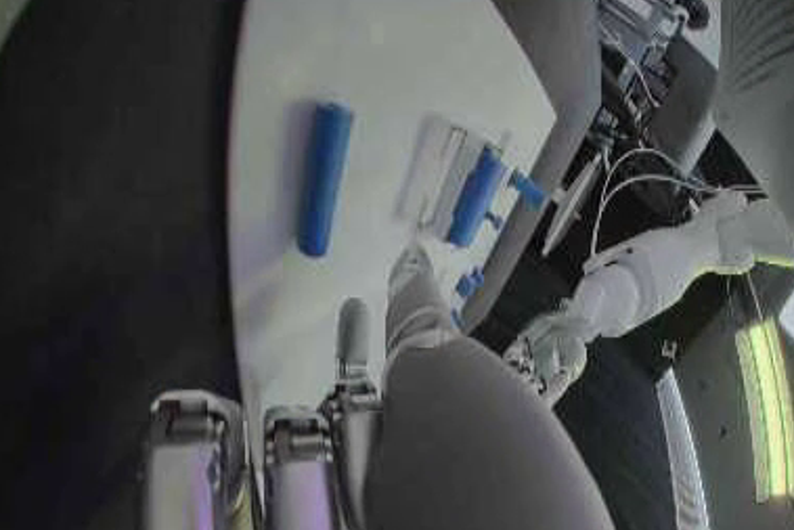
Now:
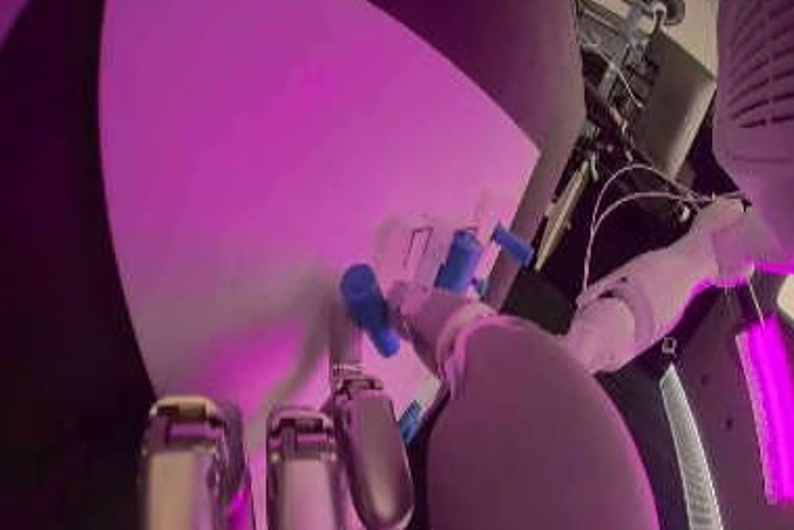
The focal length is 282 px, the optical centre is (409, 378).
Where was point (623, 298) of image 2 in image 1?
[628, 267]
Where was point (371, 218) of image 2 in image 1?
[419, 107]
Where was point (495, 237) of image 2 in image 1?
[514, 182]
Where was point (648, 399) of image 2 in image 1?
[645, 396]
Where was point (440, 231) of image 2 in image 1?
[473, 139]
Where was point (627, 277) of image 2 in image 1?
[633, 249]
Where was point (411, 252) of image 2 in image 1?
[448, 148]
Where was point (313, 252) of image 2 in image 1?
[373, 113]
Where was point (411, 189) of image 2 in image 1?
[451, 97]
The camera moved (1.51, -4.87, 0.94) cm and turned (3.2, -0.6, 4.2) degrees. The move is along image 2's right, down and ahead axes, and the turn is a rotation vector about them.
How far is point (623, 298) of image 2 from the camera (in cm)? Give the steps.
Same point in image 1: (628, 267)
Lens distortion: too large to triangulate
Depth by eye ≈ 36.0 cm
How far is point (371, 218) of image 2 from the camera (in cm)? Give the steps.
Same point in image 1: (419, 107)
Lens distortion: too large to triangulate
Depth by eye ≈ 11.7 cm
